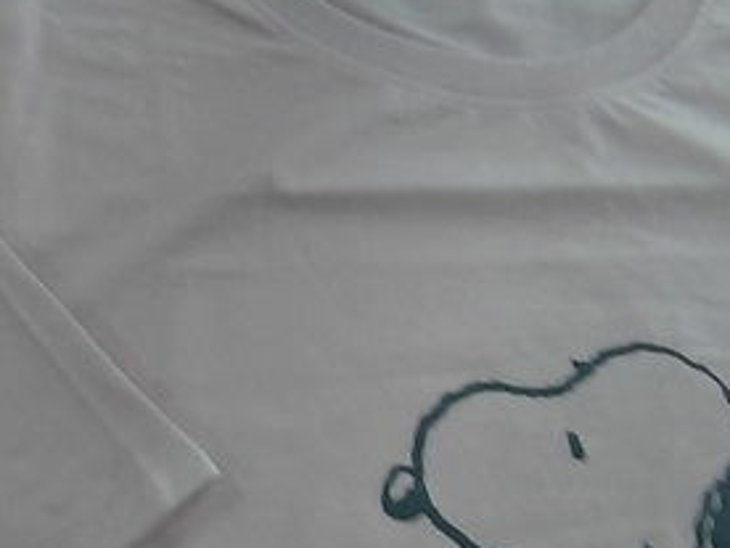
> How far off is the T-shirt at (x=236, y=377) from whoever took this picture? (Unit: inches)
13.4in
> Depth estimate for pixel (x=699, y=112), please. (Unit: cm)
42.7cm
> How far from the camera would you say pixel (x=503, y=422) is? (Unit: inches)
14.0in
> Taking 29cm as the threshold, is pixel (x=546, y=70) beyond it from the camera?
yes
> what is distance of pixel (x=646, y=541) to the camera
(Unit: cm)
35.1cm
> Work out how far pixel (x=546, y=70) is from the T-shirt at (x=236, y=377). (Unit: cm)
15.5cm
